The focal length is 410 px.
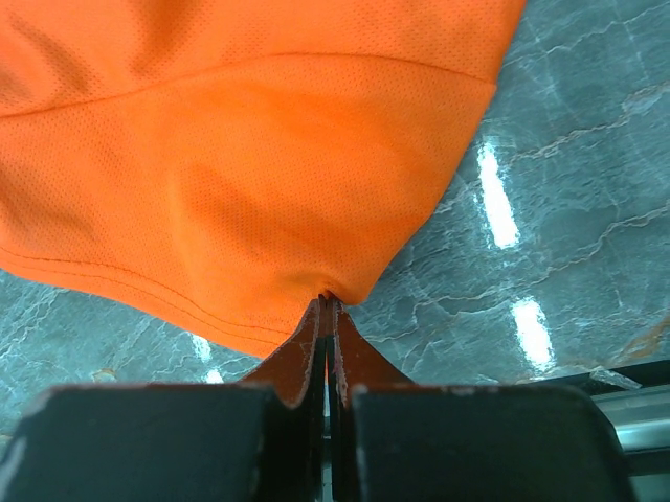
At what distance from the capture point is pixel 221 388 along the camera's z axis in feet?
0.11

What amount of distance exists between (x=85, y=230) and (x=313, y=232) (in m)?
0.10

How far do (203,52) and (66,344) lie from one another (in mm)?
148

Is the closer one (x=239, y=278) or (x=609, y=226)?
(x=609, y=226)

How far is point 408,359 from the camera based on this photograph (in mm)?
156

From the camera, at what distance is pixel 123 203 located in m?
0.16

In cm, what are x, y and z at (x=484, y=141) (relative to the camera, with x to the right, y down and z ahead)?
(4.9, -3.6, 13.3)

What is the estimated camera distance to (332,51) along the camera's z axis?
0.13 metres

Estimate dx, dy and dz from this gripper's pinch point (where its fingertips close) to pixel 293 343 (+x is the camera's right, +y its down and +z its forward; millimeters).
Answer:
(-8, 2, -48)

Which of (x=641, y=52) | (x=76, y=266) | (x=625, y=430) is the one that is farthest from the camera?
(x=76, y=266)

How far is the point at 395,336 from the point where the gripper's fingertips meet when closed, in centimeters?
2.8

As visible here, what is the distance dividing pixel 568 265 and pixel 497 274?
23 mm

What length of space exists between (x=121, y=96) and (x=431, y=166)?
0.387 ft

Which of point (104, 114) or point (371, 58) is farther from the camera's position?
point (104, 114)

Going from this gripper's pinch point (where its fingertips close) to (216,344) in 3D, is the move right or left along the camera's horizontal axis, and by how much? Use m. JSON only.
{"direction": "left", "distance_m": 0.048}

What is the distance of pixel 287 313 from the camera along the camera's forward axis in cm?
15.9

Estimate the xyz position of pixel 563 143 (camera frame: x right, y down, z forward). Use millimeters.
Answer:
(73, -34, 128)

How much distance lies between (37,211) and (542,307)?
0.20 m

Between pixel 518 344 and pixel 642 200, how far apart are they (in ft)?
0.20

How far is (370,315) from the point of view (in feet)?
0.51

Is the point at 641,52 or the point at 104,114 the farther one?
the point at 104,114

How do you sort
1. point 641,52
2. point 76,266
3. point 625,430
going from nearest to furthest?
point 641,52 → point 625,430 → point 76,266

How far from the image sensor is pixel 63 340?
0.19 meters

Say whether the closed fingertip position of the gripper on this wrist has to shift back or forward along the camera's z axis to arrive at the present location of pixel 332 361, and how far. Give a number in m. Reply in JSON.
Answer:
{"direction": "back", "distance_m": 0.056}

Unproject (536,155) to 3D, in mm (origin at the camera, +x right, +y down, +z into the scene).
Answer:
(65, -31, 130)

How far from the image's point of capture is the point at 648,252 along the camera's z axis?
0.13 metres

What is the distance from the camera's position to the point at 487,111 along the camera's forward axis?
0.13 metres
